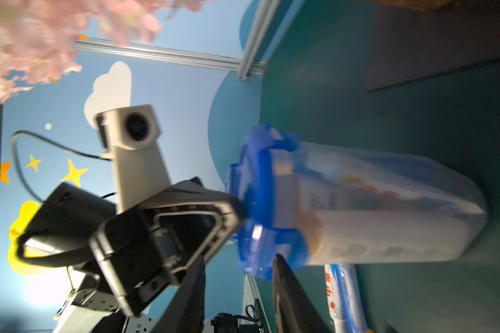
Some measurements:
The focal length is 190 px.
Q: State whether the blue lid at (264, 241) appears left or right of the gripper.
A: right
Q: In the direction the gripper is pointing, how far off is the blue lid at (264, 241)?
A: 10mm
